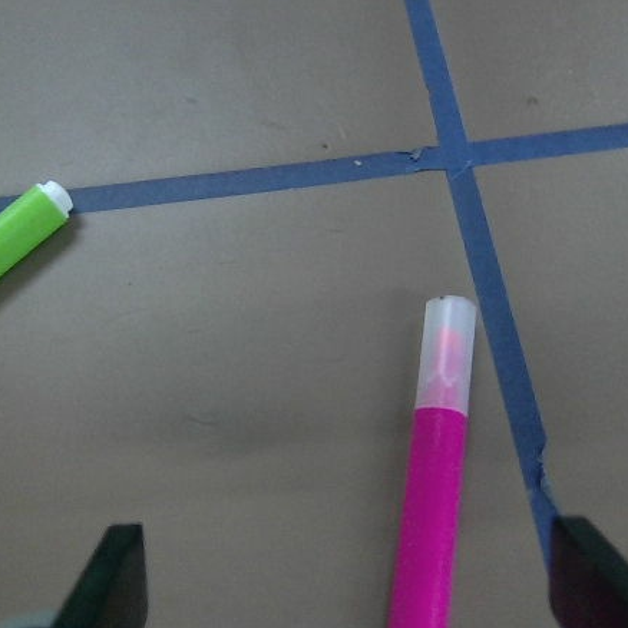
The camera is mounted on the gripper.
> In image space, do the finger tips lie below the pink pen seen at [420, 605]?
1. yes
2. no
2.
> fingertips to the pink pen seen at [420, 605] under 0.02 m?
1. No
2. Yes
1.
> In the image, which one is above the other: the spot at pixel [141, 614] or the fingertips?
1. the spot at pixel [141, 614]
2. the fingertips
2.
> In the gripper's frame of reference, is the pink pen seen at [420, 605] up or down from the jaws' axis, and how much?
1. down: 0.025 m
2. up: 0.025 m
1.
